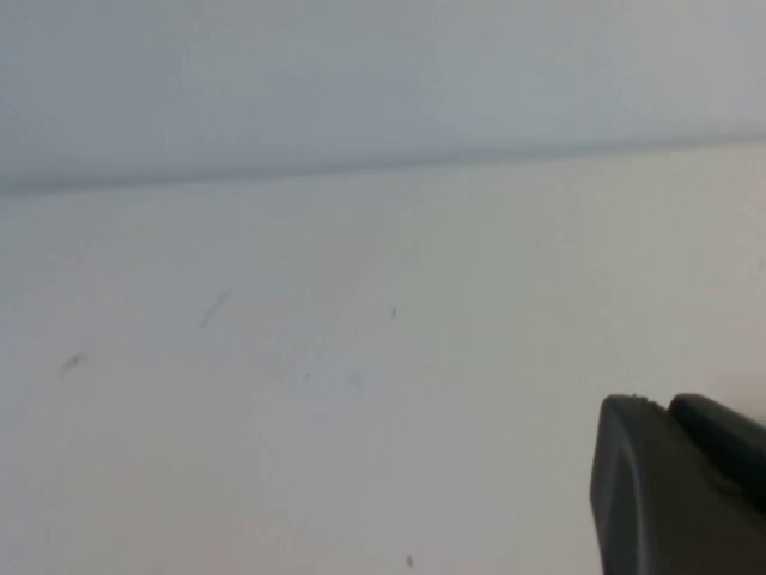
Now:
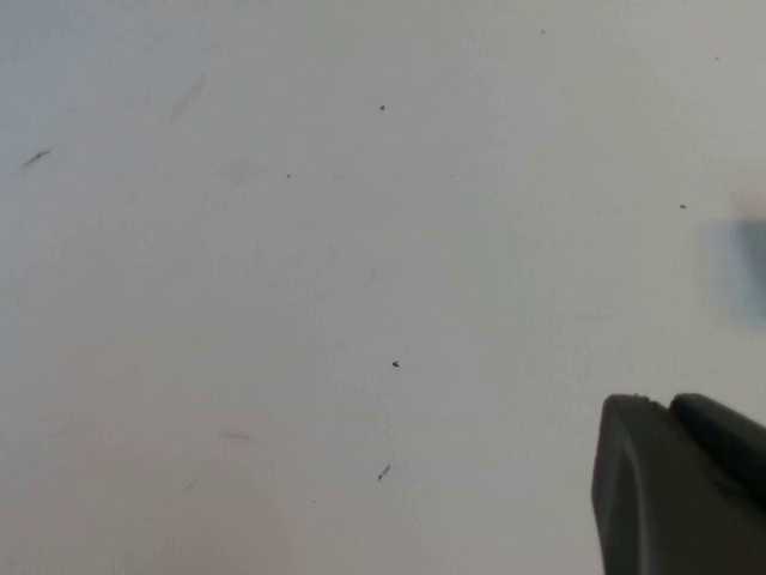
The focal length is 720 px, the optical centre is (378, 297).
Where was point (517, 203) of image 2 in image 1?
[518, 425]
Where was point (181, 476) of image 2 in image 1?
out of view
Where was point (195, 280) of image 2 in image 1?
[213, 507]
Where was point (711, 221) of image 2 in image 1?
hidden
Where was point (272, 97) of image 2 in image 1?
[290, 323]
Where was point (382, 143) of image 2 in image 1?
[390, 365]
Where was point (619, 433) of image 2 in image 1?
on the gripper
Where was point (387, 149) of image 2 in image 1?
[395, 371]
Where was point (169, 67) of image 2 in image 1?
[197, 296]
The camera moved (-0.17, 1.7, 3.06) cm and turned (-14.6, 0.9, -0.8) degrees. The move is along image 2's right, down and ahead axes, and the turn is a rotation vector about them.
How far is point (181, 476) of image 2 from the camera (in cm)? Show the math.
Match in image 1: out of view, so can't triangulate
Depth ≈ 26.9 cm
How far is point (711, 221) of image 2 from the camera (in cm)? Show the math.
Match in image 1: hidden, so can't triangulate
Depth ≈ 34.1 cm
